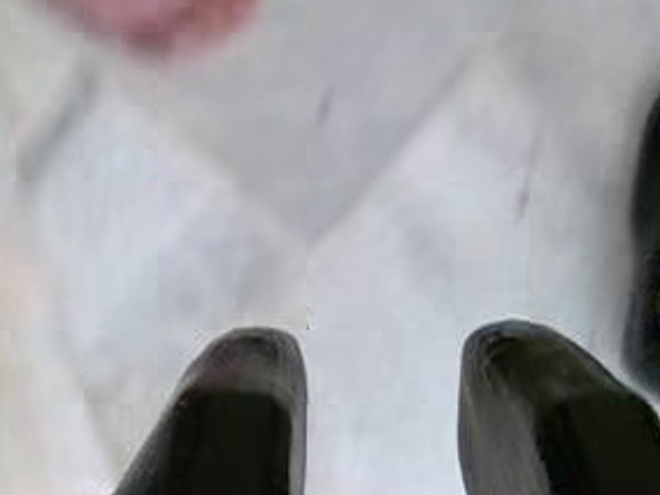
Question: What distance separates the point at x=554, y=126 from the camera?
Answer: About 59.8 centimeters

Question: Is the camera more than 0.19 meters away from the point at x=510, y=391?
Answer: No

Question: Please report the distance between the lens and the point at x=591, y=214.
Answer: About 59.6 centimeters

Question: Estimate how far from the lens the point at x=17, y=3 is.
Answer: About 65.8 centimeters

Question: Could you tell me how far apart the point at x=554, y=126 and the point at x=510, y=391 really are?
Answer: About 53.7 centimeters

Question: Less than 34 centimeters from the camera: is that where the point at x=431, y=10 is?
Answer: No

